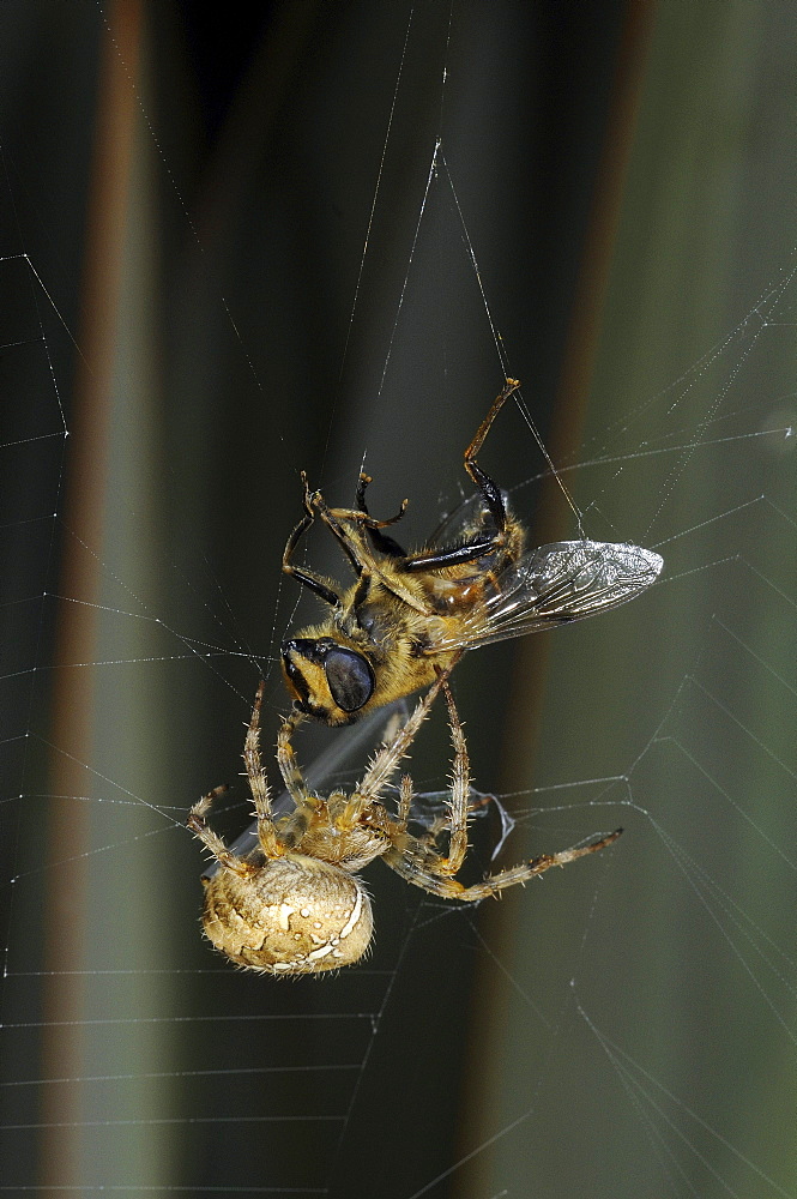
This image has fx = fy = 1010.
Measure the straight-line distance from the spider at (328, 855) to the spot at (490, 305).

Roughly 1.5 inches.

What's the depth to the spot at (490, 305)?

Roughly 2.8 inches.

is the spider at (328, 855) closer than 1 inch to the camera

No.

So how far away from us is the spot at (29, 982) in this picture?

Roughly 2.8 inches.

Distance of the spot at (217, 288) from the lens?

Roughly 2.6 inches.

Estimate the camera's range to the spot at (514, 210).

Roughly 2.7 inches.

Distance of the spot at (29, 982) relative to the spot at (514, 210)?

Roughly 2.5 inches.

